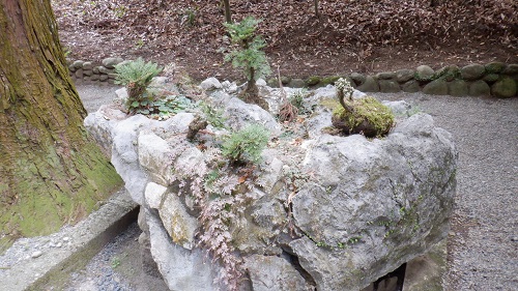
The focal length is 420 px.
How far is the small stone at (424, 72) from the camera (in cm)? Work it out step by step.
Edge pixels: (415, 73), (435, 73)
Physical size ≈ 34.0 cm
Size in the image = 435 - 415 = 20 px
Distance from the camera = focal length · physical size / size in the image = 420 · 34.0 / 20 = 714.0 cm
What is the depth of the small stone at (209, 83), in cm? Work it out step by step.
Edge pixels: (199, 86), (220, 81)
Physical size ≈ 21.0 cm
Size in the image = √((220 - 199)² + (86 - 81)²) = 22 px
Distance from the camera = focal length · physical size / size in the image = 420 · 21.0 / 22 = 400.9 cm
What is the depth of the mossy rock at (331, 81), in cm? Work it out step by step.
Edge pixels: (321, 80), (340, 77)
Physical size ≈ 33.5 cm
Size in the image = √((340 - 321)² + (80 - 77)²) = 19 px
Distance from the camera = focal length · physical size / size in the image = 420 · 33.5 / 19 = 740.5 cm
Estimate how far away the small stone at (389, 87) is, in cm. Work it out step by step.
Edge pixels: (379, 86), (399, 86)
Physical size ≈ 35.8 cm
Size in the image = 399 - 379 = 20 px
Distance from the camera = focal length · physical size / size in the image = 420 · 35.8 / 20 = 751.8 cm
